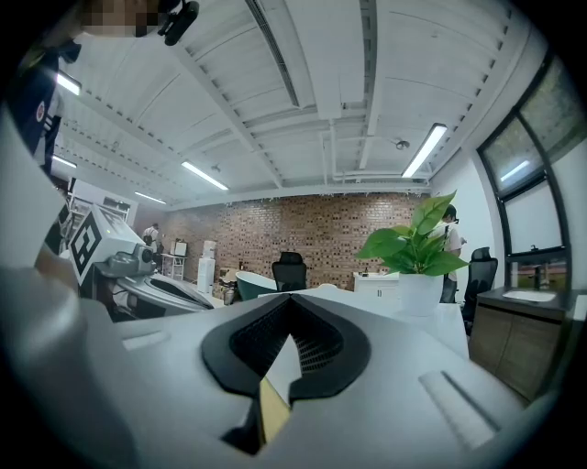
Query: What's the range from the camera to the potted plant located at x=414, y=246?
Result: 23 centimeters
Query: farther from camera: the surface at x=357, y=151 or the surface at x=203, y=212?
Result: the surface at x=203, y=212
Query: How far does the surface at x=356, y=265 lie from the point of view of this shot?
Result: 249 centimeters
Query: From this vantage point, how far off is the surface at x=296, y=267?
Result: 186 centimeters
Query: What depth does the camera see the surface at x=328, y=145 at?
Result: 208 centimeters
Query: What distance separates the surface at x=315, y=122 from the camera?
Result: 169 centimeters
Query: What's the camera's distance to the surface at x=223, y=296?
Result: 269 centimeters
